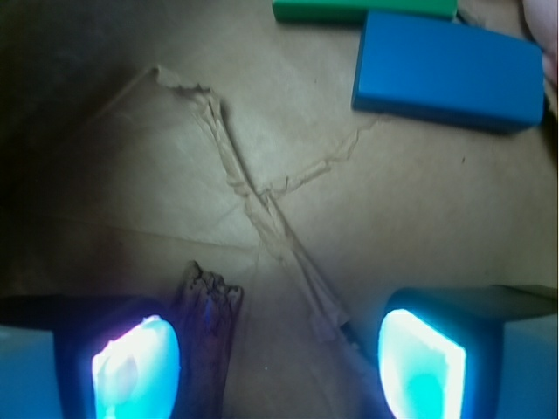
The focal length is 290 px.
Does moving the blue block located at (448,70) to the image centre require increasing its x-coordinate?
no

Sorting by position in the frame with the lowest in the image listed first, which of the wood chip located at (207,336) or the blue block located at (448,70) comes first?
the wood chip

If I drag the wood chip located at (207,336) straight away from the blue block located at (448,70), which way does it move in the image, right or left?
left

